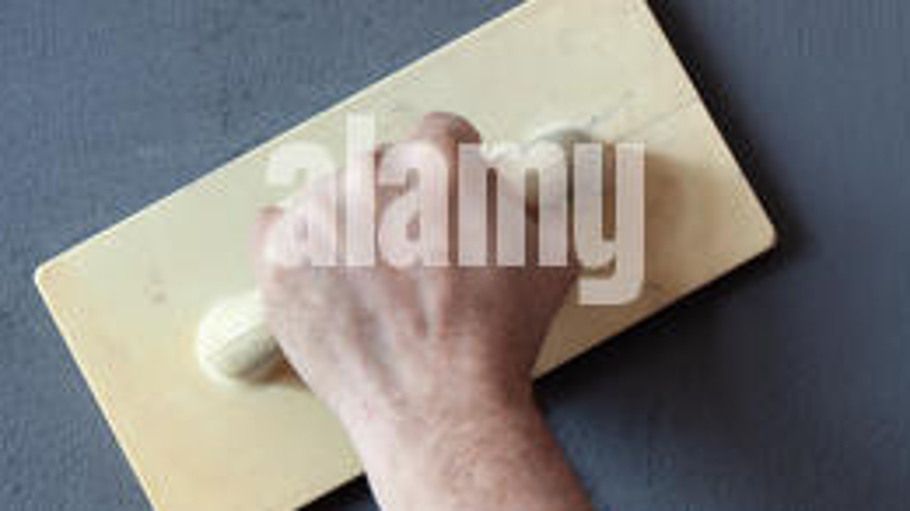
Tell me the width of the rectangular trowel in the real world.
a. 6.4 cm
b. 9.5 cm
c. 14.3 cm
d. 4.3 cm
c
Estimate the actual length of the rectangular trowel.
a. 28.0 cm
b. 45.6 cm
c. 10.6 cm
d. 17.2 cm
a
The rectangular trowel — depth?
a. 105.3 cm
b. 60.0 cm
a
